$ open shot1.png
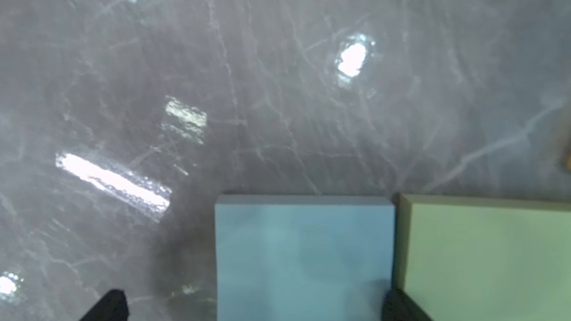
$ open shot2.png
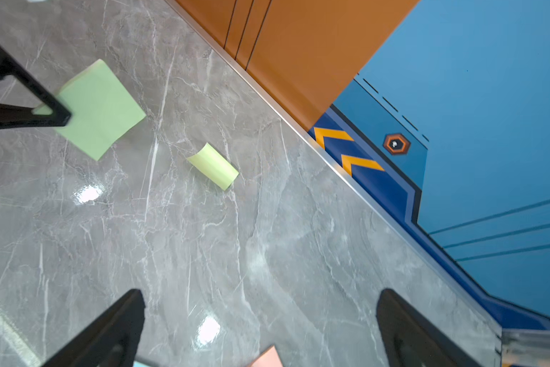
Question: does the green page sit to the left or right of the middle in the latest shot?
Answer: Left.

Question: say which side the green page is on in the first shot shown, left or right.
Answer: Right.

